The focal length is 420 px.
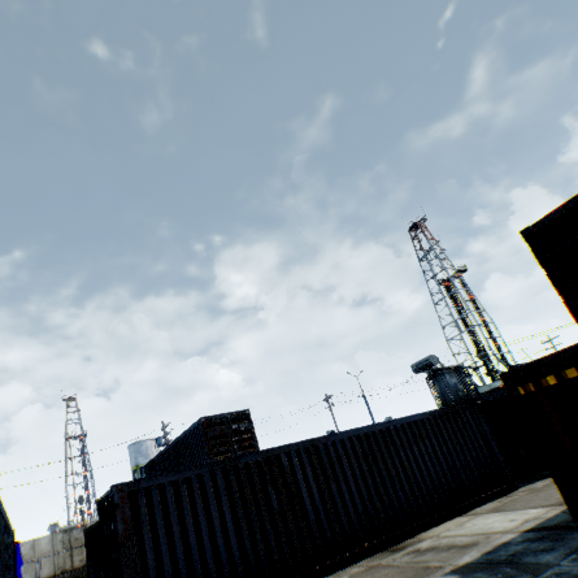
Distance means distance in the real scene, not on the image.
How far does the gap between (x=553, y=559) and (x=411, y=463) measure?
575 cm

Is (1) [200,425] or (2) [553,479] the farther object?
(1) [200,425]

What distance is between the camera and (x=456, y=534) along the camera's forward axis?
9686mm

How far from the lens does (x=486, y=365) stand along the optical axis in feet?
212

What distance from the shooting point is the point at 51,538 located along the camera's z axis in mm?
28842

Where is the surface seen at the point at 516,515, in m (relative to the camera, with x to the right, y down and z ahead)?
(5.40, 5.53, 10.03)

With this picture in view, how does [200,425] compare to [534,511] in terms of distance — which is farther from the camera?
[200,425]

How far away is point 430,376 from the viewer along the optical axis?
94.7 feet

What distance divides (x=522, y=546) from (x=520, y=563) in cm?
102

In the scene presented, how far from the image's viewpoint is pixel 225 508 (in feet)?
28.7

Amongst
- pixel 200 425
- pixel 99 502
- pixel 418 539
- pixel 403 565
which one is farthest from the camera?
pixel 200 425

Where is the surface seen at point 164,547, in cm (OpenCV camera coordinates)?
(-251, 526, 774)

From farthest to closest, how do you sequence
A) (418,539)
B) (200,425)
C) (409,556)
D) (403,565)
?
(200,425)
(418,539)
(409,556)
(403,565)

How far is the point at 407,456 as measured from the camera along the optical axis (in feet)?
39.6

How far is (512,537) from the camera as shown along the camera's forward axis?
820cm

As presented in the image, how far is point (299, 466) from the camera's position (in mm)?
10183

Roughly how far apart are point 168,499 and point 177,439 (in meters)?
14.2

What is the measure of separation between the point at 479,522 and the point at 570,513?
8.87 ft

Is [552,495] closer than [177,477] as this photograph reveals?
No

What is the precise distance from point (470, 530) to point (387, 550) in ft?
6.57

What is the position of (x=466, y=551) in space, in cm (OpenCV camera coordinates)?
(345, 522, 804)

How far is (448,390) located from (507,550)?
2204 cm

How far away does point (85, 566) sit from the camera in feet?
95.0
